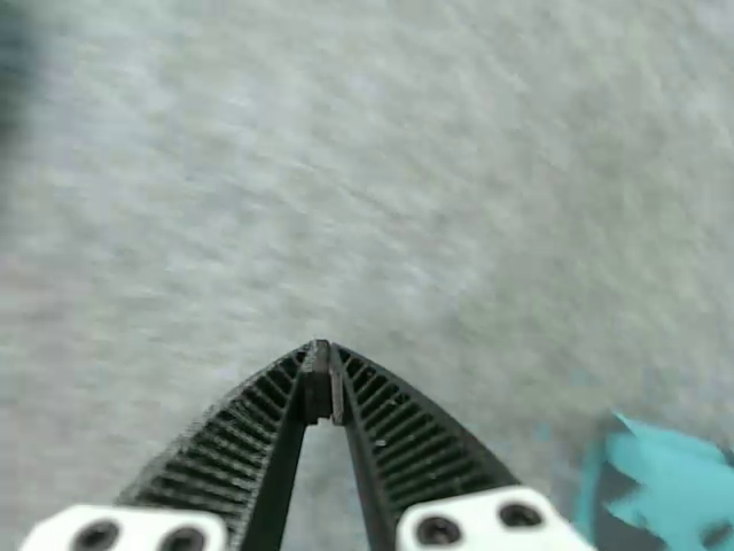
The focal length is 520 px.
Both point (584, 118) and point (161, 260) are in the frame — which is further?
point (584, 118)

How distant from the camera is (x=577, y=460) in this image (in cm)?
15.4

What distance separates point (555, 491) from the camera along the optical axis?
152 mm

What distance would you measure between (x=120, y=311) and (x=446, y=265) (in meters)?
0.094

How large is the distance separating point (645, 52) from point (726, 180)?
1.98 inches

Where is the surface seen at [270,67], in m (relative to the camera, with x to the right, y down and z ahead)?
(-0.026, -0.062, 0.159)

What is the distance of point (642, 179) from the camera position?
16.8 centimetres

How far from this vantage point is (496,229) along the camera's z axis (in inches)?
6.33

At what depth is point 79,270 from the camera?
0.146 meters

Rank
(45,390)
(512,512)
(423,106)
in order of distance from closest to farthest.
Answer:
(512,512)
(45,390)
(423,106)

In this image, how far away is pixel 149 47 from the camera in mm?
156

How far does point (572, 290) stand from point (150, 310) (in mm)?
125

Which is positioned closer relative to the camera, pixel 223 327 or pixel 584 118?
pixel 223 327

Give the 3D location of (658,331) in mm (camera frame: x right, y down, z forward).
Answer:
(94, 19, 162)

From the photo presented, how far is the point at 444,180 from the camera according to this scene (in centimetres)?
16.1

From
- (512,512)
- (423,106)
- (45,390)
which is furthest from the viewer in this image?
(423,106)

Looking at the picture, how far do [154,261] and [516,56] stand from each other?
129 mm

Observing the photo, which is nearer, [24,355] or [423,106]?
[24,355]

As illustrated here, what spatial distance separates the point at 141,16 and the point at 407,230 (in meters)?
0.102

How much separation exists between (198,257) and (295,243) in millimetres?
28

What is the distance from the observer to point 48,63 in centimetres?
15.2

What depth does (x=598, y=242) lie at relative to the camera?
16.4 centimetres

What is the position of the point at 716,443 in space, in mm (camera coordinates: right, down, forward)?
(111, 53, 159)
